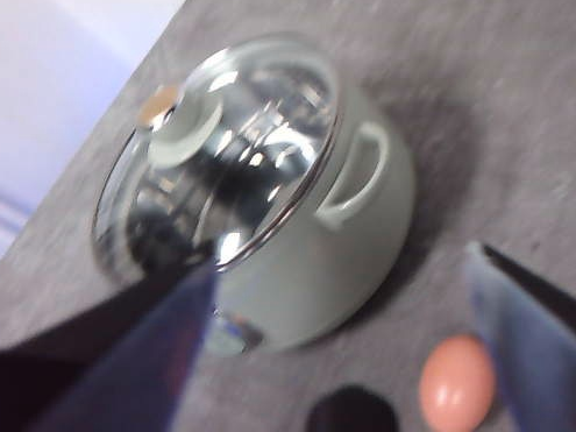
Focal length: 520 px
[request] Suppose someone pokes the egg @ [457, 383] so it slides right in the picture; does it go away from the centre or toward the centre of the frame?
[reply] away from the centre
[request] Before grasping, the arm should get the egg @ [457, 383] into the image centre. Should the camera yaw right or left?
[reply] right
